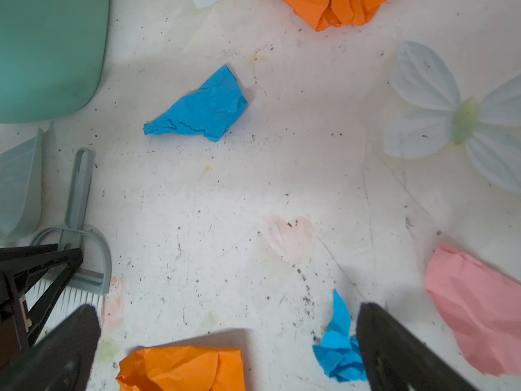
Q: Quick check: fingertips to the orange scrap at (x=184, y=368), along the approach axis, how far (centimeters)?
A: About 5.4 centimeters
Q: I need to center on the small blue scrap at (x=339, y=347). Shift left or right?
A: Right
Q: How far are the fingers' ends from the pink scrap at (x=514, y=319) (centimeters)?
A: About 17.6 centimeters
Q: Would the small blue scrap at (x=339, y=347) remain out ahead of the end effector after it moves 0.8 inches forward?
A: Yes
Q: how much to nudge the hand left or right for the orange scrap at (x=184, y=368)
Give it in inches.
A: Left 1.2 inches
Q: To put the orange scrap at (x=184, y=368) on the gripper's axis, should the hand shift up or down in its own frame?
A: Down
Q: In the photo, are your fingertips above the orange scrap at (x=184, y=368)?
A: Yes
